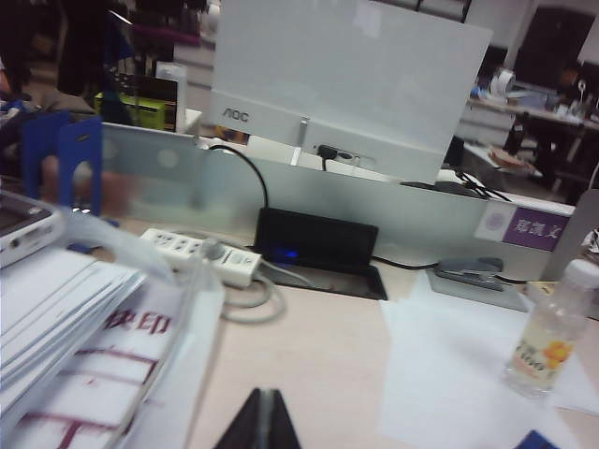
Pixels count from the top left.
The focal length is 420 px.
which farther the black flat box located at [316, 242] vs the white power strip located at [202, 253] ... the black flat box
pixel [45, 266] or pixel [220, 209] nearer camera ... pixel [45, 266]
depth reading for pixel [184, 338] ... 52.6cm
